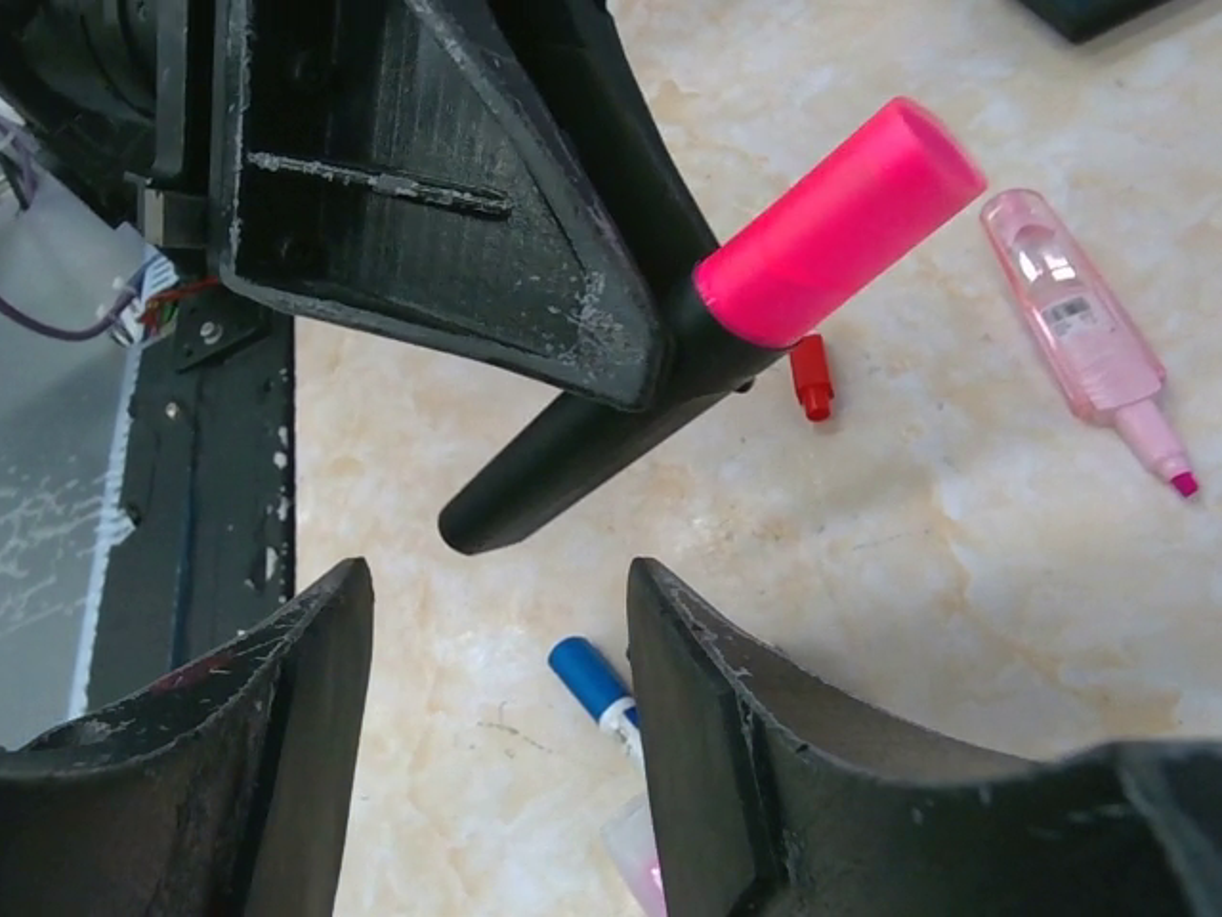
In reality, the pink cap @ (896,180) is 1.5 cm wide.
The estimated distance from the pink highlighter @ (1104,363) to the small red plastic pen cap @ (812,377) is 9.0 cm.
